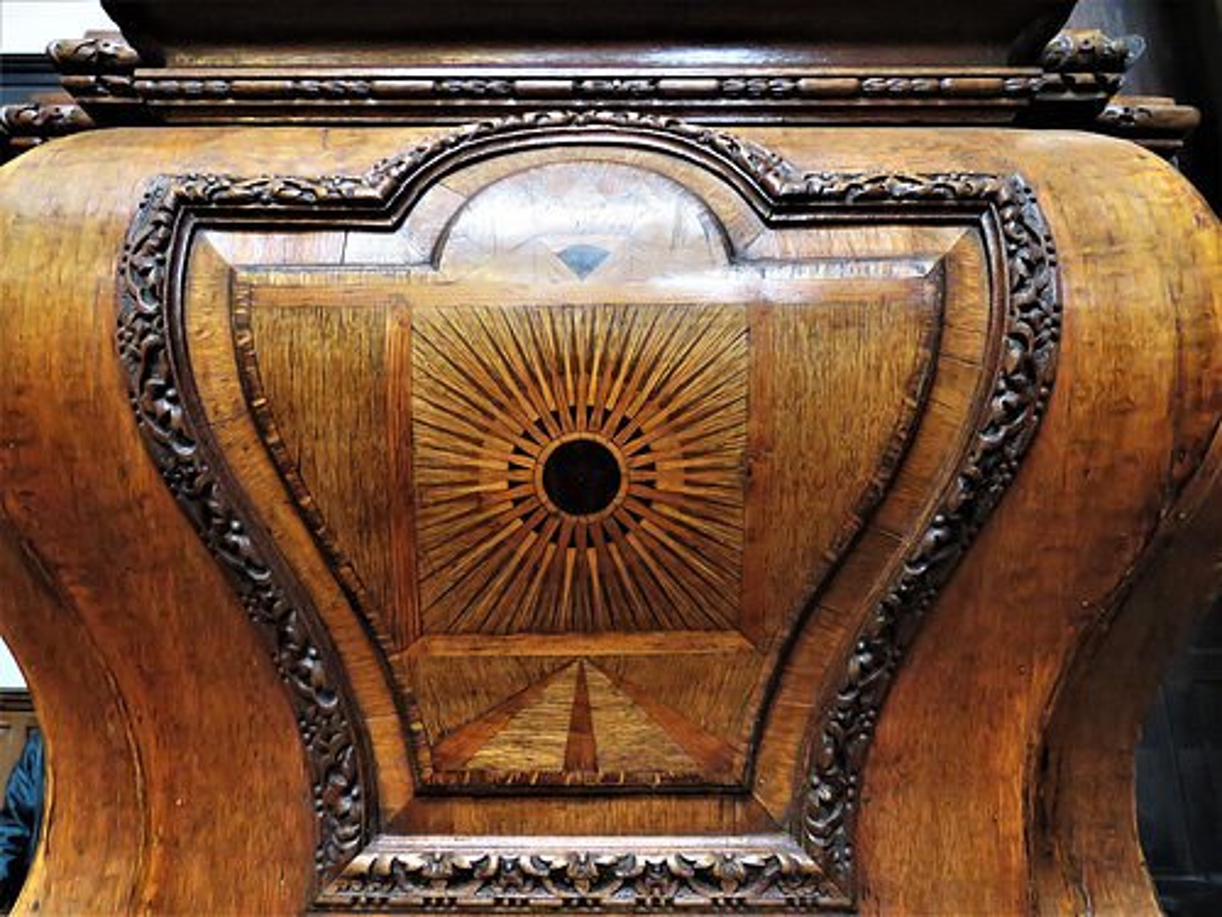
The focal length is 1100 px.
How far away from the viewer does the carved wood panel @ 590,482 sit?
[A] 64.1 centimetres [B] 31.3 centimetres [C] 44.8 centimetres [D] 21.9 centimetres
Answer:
[A] 64.1 centimetres
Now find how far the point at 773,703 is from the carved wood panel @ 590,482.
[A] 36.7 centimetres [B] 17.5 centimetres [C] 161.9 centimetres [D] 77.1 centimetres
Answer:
[B] 17.5 centimetres
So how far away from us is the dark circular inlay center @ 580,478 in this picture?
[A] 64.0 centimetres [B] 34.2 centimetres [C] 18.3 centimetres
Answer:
[A] 64.0 centimetres
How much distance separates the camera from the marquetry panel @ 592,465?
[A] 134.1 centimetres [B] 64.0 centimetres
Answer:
[B] 64.0 centimetres
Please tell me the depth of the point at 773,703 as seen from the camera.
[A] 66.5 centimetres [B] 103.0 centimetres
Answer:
[A] 66.5 centimetres
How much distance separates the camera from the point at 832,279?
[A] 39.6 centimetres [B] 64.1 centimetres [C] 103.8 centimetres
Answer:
[B] 64.1 centimetres
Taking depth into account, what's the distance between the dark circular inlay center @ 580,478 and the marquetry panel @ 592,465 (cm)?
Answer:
1.0 centimetres
